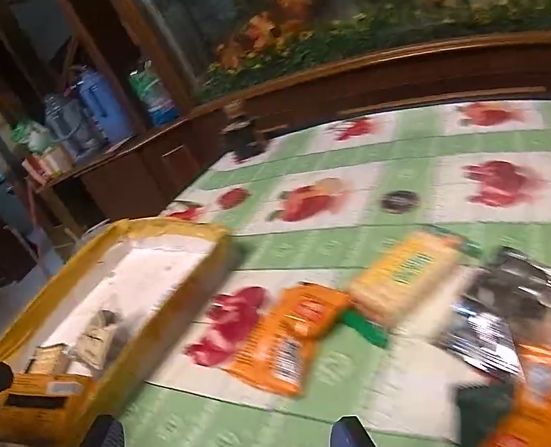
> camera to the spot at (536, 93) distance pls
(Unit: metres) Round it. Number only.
0.97
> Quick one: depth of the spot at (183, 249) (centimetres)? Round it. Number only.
44
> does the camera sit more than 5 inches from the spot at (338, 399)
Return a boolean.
True
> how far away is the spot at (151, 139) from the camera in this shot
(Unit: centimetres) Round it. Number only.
150
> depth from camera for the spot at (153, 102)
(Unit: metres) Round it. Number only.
1.54
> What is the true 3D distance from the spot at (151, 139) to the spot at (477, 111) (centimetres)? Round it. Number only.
126
